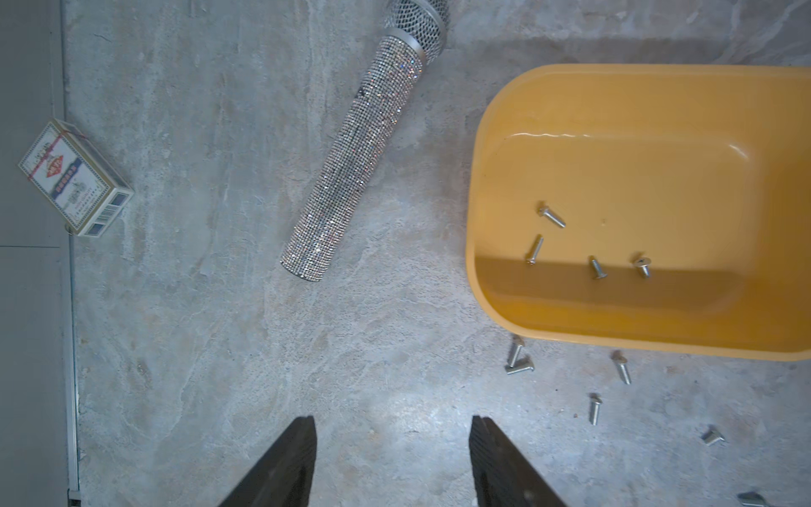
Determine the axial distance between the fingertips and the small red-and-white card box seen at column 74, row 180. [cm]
20.1 centimeters
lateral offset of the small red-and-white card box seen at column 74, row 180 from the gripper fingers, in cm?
left: 29.1 centimeters
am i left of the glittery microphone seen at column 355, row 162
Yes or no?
no
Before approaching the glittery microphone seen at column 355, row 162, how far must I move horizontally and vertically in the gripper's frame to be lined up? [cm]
left: 3.0 centimeters; up: 5.6 centimeters
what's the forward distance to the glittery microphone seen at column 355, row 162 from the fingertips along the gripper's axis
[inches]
6.5 inches
